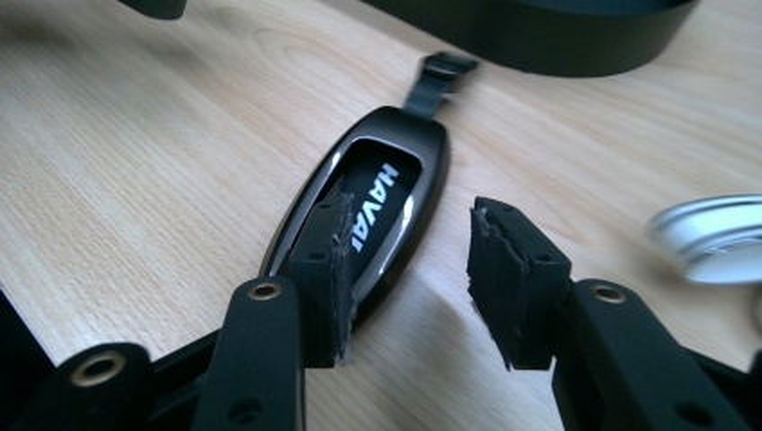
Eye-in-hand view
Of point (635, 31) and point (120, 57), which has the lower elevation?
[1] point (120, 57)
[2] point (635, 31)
1
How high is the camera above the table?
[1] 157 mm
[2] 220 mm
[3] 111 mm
3
